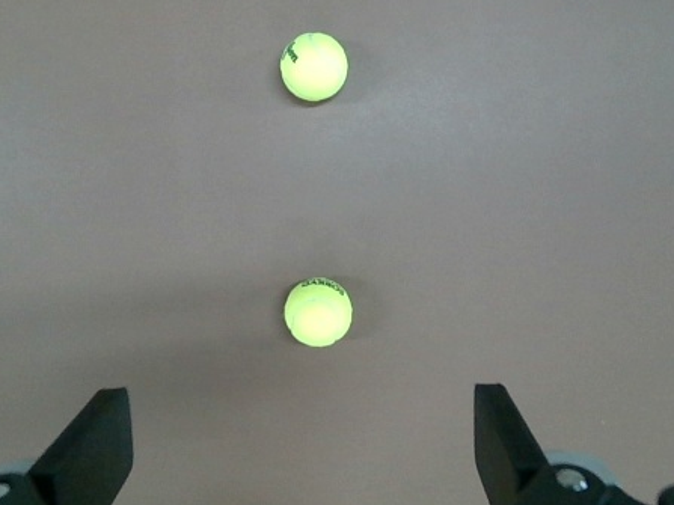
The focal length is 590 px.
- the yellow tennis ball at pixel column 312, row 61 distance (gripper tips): 434 mm.
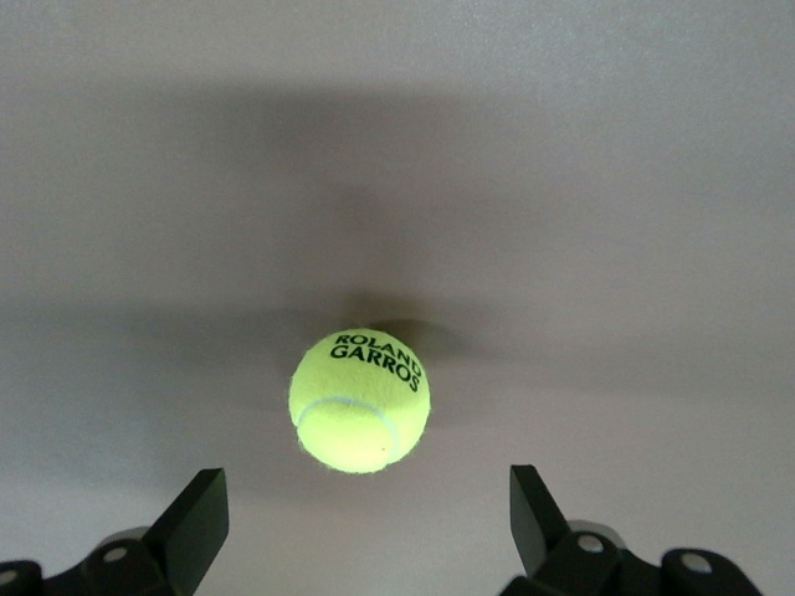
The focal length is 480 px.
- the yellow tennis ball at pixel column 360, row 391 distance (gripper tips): 45 mm.
